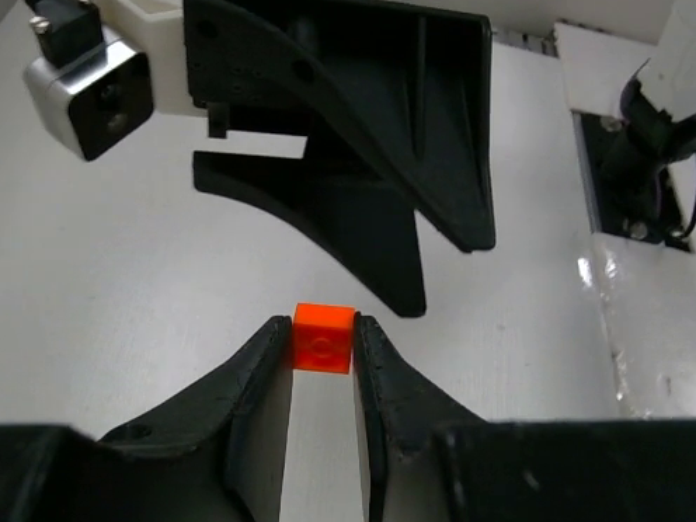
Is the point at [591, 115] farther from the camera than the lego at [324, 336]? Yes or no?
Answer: Yes.
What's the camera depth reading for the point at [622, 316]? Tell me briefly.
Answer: Its depth is about 56.6 centimeters.
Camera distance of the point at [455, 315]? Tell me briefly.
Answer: Roughly 52.9 centimeters from the viewpoint.
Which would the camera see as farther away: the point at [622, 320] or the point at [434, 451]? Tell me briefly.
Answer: The point at [622, 320], by depth.
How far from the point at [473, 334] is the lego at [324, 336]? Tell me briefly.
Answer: ~40.3 centimeters
